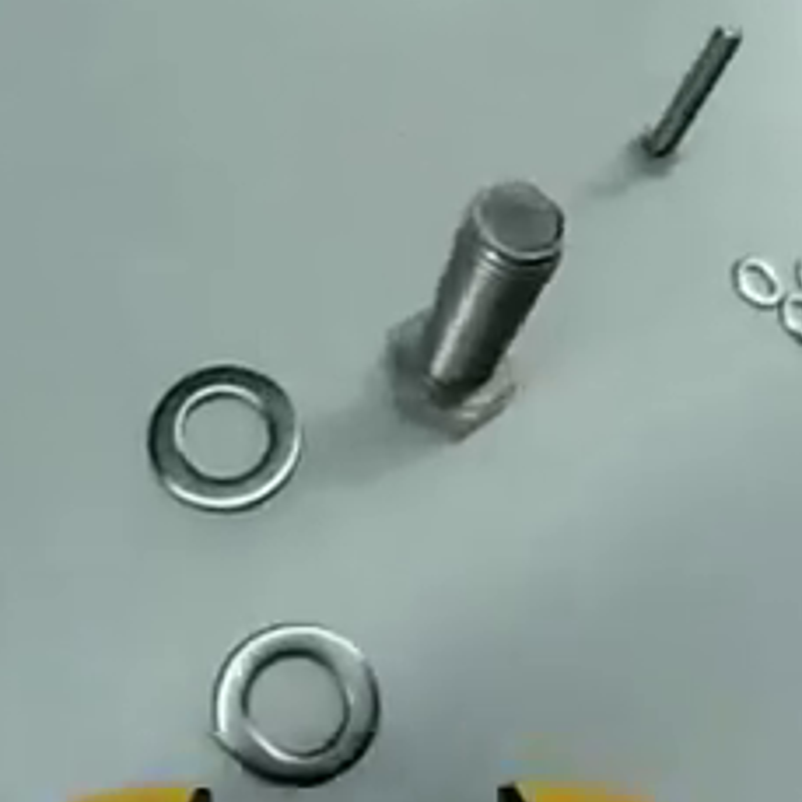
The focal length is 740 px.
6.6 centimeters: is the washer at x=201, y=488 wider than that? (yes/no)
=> no
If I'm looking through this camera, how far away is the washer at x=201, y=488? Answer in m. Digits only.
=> 0.169
